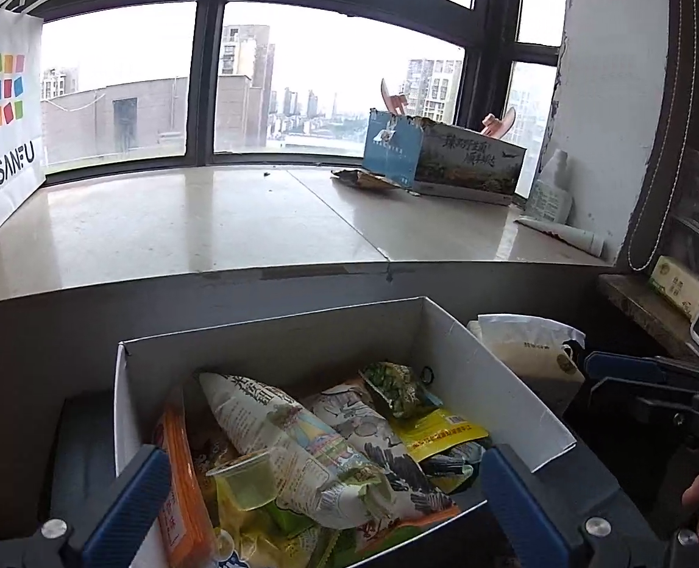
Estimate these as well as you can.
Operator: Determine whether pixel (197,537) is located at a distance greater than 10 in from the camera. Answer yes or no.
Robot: no
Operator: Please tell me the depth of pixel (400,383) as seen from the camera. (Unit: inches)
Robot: Estimated at 12.6 in.
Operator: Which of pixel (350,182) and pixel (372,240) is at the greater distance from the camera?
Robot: Pixel (350,182) is deeper.
